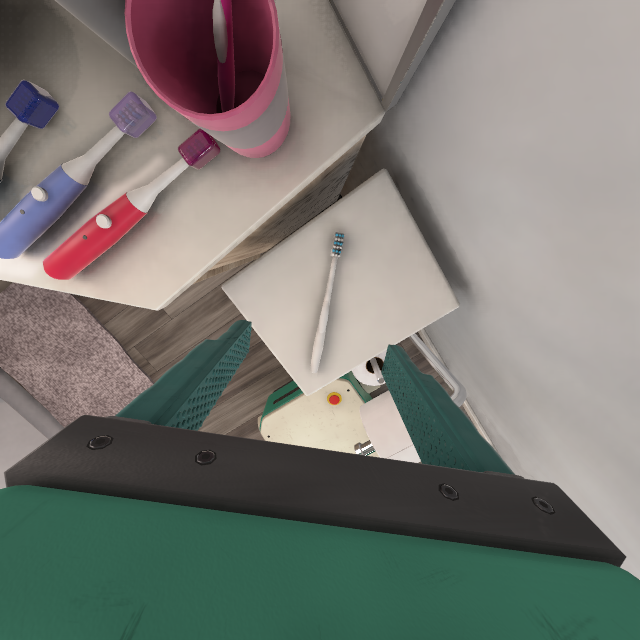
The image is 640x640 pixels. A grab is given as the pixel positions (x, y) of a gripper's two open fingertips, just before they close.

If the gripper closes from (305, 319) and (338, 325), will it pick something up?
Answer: Yes

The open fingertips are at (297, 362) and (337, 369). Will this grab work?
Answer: No

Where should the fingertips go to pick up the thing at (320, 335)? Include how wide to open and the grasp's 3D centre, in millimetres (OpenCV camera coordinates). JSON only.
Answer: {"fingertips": [[313, 303], [338, 308]], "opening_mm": 31, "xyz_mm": [7, -18, 354]}

